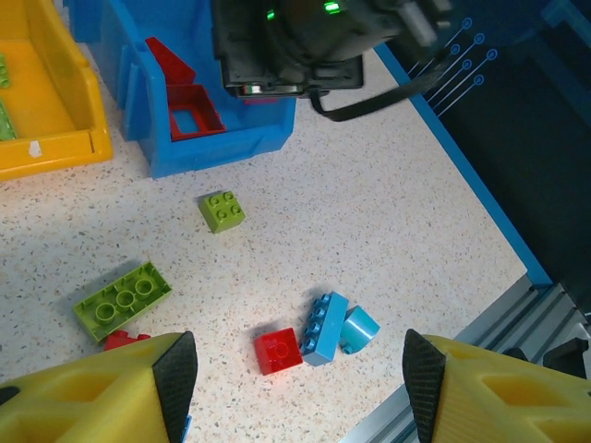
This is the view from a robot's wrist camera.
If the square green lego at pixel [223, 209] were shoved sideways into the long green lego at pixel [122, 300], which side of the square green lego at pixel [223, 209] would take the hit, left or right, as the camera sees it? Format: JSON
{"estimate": "left"}
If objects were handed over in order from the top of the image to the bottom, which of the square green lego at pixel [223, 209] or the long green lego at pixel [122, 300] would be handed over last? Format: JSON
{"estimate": "the long green lego"}
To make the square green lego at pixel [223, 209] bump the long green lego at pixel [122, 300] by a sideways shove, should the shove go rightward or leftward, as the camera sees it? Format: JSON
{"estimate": "leftward"}
